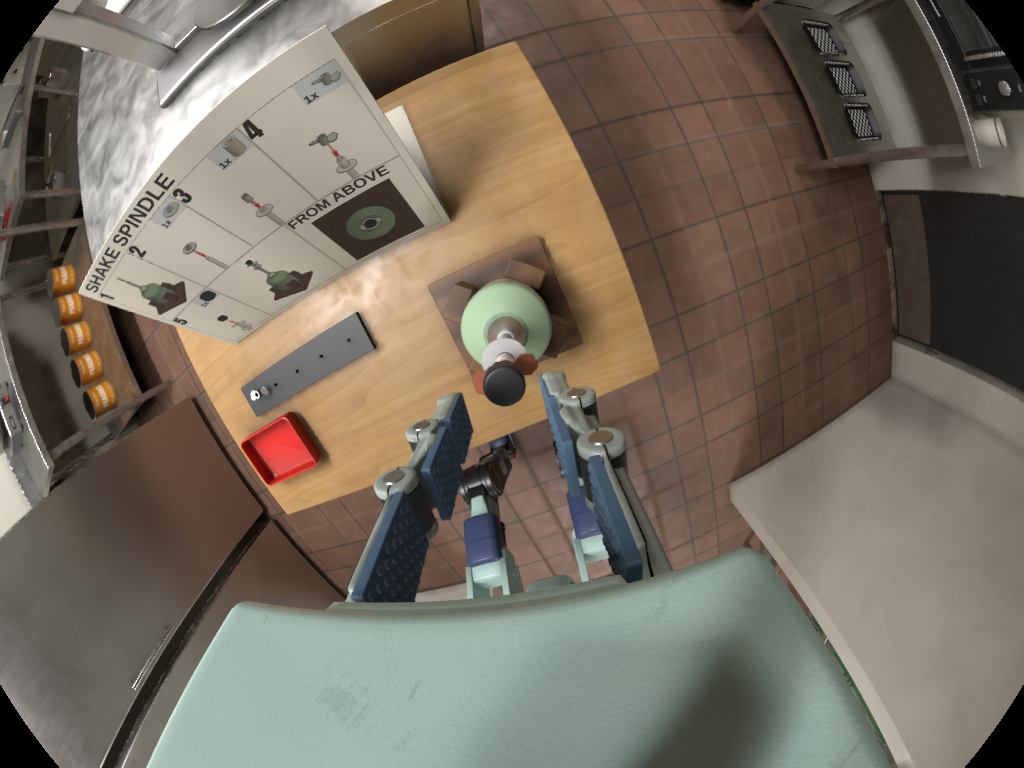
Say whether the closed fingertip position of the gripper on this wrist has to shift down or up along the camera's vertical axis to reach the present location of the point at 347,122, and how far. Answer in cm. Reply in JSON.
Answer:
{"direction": "up", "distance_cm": 24.8}

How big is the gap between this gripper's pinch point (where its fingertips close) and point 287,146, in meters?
0.308

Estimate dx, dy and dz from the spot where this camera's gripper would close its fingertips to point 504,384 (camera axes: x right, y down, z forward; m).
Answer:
(-0.001, -0.017, 0.038)

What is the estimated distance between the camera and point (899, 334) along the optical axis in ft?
3.940

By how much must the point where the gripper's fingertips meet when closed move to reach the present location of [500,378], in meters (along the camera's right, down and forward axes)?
(-0.003, -0.021, 0.036)

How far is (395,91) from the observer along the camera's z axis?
362mm

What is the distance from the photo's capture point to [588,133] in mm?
1008

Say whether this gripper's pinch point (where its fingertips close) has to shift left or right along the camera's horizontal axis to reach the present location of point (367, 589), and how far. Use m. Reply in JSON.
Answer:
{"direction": "left", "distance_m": 0.031}

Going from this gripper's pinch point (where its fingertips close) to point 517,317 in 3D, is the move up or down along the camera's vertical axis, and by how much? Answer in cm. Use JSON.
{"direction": "up", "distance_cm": 8.2}

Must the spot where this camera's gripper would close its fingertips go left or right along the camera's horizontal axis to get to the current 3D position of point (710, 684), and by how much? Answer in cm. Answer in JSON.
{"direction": "right", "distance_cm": 2.4}

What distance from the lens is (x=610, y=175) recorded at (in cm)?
106.2

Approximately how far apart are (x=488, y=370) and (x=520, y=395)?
0.024 metres

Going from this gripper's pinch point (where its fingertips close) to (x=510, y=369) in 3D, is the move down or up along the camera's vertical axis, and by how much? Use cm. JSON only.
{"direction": "up", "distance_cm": 2.6}

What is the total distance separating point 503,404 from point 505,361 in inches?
1.01

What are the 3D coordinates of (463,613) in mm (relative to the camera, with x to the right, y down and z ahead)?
(-7, 32, 42)

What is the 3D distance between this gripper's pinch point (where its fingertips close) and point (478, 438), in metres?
0.382

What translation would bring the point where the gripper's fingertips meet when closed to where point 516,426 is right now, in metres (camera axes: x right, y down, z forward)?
(0.010, 0.046, 0.366)

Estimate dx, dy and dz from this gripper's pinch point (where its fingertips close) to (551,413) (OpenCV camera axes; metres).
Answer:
(0.019, -0.006, -0.027)

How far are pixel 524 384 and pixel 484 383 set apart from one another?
0.076ft

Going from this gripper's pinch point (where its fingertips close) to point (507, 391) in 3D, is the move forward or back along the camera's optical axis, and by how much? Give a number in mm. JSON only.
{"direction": "forward", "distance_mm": 39}
